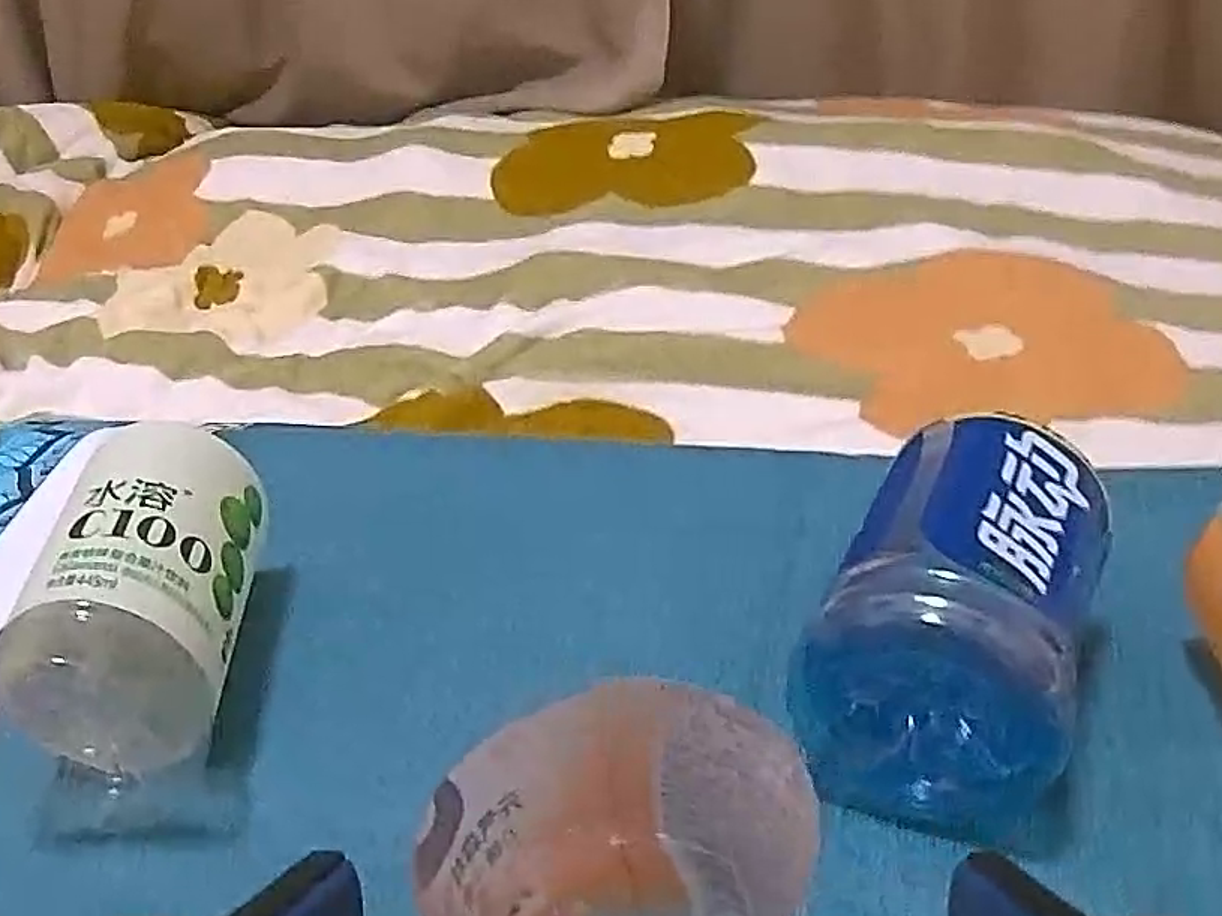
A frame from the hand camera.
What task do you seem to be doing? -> Probably reaching to pick up an item
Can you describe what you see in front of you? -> A blue surface holds a bottle with a pale label on the left, a bottle of blue liquid on the right, and a rounded, wrapped pinkish-orange item near the bottom centre. Part of an orange object shows at the right edge. Behind them is a striped fabric with large flowers, with brownish drapery at the back.
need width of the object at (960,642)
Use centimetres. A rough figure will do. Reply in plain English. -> About 6 cm across.
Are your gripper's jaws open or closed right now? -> They are open.
